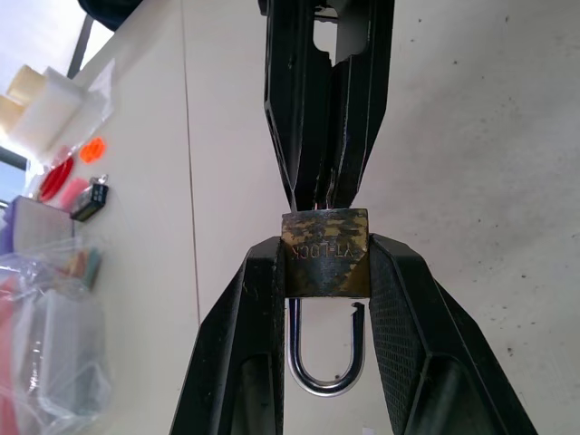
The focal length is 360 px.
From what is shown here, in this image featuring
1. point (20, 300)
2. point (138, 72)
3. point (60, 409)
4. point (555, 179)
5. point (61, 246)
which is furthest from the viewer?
point (138, 72)

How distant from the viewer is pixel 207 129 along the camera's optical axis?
12.09 inches

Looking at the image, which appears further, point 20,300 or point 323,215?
point 20,300

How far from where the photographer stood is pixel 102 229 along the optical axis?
1.135ft

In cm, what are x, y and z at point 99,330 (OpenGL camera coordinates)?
(-14.7, -8.6, -27.2)

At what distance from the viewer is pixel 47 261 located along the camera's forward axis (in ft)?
1.023

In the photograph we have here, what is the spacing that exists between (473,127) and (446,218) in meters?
0.047

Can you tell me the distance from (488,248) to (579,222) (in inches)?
1.26

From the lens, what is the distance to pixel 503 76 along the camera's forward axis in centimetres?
16.9

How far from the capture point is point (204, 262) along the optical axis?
0.245 metres

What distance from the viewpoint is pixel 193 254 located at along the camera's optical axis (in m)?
0.254

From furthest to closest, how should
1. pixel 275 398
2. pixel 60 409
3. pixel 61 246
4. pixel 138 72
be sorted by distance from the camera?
pixel 138 72 > pixel 61 246 > pixel 60 409 > pixel 275 398

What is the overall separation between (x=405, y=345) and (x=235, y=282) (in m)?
0.036

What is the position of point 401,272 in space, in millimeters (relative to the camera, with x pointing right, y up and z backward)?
(22, -11, -72)

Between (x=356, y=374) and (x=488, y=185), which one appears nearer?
(x=356, y=374)

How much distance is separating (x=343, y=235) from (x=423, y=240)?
8.5 centimetres

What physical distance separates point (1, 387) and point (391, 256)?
28.8 centimetres

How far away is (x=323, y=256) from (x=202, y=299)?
16.0 cm

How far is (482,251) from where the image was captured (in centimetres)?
14.7

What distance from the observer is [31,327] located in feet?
0.805

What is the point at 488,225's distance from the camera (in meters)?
0.149

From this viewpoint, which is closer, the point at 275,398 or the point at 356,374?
the point at 275,398

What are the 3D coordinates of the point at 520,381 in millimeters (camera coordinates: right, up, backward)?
(81, -57, -124)
